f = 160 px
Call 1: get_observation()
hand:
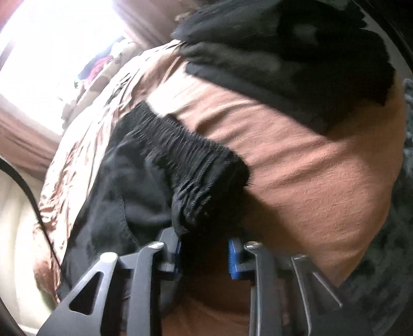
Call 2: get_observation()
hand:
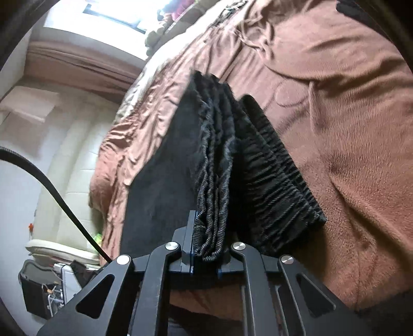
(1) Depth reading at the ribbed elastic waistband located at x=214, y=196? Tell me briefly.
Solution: 0.10 meters or so.
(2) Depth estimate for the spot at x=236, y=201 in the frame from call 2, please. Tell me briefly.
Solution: That's 0.12 meters.
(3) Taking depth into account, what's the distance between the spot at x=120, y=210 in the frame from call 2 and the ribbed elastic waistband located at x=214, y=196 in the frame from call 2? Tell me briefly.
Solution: ~0.75 meters
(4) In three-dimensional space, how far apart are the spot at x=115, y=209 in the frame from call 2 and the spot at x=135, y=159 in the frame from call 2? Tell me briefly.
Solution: I'd say 0.31 meters.
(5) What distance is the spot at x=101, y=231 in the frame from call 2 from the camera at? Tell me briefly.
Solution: Maybe 0.99 meters.
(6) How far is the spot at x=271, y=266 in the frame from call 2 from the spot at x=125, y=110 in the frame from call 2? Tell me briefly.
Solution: It's about 1.41 meters.
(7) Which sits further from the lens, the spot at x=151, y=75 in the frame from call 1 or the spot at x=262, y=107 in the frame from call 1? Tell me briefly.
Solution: The spot at x=151, y=75 in the frame from call 1, it's more distant.
